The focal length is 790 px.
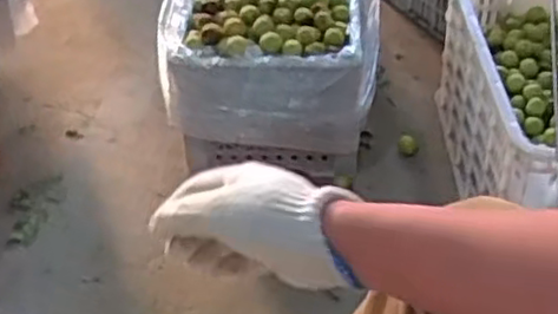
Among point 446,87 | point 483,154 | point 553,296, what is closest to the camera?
point 553,296

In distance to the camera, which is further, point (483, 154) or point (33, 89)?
point (33, 89)

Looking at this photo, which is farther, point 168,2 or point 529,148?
point 168,2

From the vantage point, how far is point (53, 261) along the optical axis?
124.5 centimetres

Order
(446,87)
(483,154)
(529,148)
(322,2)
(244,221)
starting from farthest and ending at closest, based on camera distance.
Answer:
1. (446,87)
2. (322,2)
3. (483,154)
4. (529,148)
5. (244,221)

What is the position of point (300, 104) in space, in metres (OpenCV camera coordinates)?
(0.034, -0.079, 1.208)

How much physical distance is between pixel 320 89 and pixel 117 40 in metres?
0.655

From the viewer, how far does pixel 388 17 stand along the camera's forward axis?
1.682 meters

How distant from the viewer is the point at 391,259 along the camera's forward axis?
0.485 m

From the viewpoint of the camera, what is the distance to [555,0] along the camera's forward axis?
1.395m

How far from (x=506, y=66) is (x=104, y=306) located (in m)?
0.706

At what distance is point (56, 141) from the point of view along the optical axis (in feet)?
4.667

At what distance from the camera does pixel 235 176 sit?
1.824 ft

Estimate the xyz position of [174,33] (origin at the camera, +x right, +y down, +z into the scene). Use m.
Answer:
(-0.154, -0.185, 1.222)

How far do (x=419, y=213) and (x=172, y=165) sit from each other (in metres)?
0.941

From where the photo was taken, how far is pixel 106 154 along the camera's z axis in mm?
1417

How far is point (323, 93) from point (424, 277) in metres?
0.749

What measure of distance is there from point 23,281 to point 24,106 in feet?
1.392

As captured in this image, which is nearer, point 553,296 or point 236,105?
point 553,296

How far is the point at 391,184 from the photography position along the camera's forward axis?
1.352 metres

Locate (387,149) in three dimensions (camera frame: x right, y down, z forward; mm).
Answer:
(192, -14, 1384)

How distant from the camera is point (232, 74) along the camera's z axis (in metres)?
1.188

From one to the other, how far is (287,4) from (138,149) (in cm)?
38.7
